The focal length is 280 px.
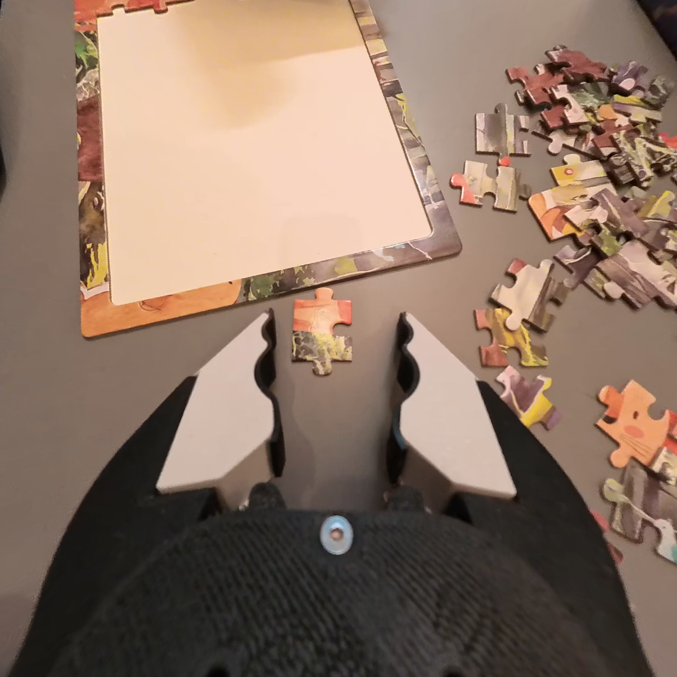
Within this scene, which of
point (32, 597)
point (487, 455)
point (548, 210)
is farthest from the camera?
point (548, 210)

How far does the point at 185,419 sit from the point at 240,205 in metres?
0.143

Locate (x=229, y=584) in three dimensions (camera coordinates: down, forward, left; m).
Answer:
(0.038, 0.044, 0.017)

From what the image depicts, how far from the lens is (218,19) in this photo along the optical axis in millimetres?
212

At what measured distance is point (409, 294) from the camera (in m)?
0.159

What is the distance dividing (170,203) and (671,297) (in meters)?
0.291

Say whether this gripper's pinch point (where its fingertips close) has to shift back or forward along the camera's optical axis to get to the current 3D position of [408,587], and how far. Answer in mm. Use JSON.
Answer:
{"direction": "back", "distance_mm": 109}

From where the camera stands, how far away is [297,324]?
0.506 feet

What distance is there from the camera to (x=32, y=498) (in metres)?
0.135

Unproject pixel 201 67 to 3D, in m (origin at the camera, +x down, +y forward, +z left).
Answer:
(-0.192, 0.201, 0.097)

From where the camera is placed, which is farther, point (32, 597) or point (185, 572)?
point (32, 597)

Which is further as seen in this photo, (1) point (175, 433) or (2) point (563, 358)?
(2) point (563, 358)

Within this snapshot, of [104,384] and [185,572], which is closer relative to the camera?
[185,572]

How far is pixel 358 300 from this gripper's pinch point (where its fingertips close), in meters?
0.014

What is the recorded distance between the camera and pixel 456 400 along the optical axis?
83 mm

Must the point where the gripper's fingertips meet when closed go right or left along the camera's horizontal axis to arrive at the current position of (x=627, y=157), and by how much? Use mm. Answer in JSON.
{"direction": "right", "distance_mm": 174}

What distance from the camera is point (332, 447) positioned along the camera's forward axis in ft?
0.457

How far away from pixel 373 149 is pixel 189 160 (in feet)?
0.385

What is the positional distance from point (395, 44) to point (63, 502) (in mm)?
344

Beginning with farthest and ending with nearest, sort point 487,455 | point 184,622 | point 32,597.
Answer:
1. point 32,597
2. point 487,455
3. point 184,622

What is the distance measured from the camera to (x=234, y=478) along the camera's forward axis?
6.3cm

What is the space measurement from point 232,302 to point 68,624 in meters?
0.132

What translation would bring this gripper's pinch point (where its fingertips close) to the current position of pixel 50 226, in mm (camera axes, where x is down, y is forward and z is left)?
(-53, 18, 173)

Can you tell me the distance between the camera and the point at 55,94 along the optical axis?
19.6 centimetres

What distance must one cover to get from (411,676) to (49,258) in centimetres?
23.7

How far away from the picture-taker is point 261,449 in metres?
0.069

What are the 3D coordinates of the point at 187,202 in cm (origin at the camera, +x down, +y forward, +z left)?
(-8.3, 17.4, 9.3)
